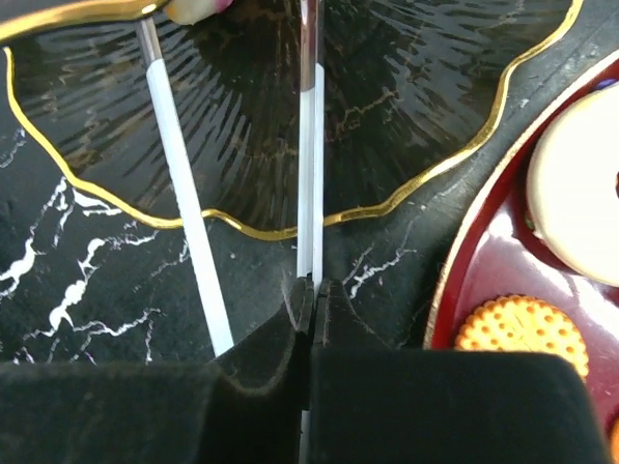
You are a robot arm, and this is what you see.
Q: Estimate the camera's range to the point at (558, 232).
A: Approximately 145 mm.
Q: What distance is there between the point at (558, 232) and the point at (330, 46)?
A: Around 122 mm.
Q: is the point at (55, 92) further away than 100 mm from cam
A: yes
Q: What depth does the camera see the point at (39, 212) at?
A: I'd say 239 mm.
